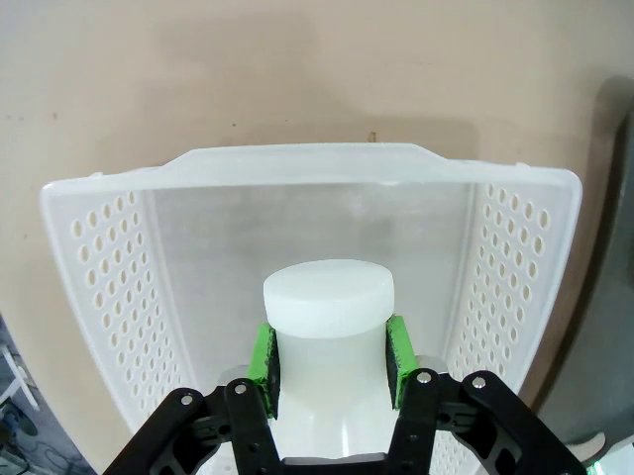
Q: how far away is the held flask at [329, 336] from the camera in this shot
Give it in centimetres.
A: Estimated at 12.4 centimetres.
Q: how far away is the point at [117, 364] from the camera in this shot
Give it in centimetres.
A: Around 15.5 centimetres.
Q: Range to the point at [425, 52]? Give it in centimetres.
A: Roughly 15.8 centimetres.
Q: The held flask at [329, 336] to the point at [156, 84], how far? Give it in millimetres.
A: About 151 millimetres.
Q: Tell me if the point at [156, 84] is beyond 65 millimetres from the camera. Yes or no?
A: yes
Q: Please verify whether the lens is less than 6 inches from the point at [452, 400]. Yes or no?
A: yes
